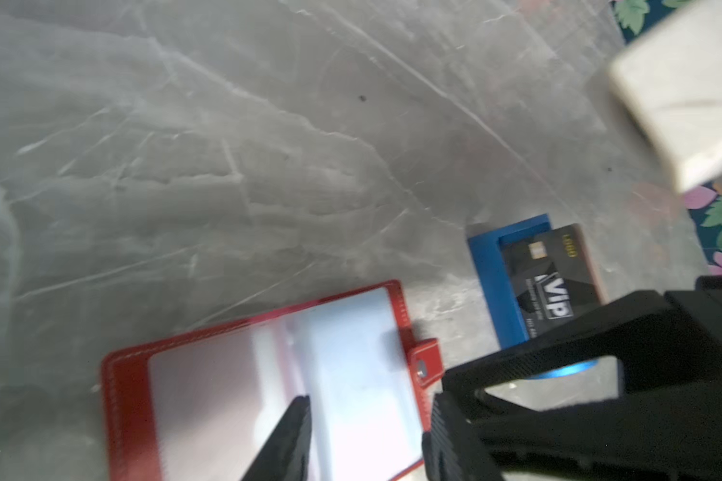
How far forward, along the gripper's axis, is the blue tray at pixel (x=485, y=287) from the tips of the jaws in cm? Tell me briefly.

14.3 cm.

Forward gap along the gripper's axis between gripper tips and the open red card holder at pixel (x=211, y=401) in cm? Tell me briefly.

4.3 cm.

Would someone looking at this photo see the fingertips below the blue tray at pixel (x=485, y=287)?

Yes.

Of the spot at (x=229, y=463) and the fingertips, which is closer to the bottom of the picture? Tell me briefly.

The spot at (x=229, y=463) is closer to the bottom edge than the fingertips.

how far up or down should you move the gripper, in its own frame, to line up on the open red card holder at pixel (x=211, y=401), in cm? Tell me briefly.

Move 5.2 cm down.

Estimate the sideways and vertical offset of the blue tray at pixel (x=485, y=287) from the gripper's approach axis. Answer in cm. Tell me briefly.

Move the gripper 8.7 cm right and 6.4 cm down.

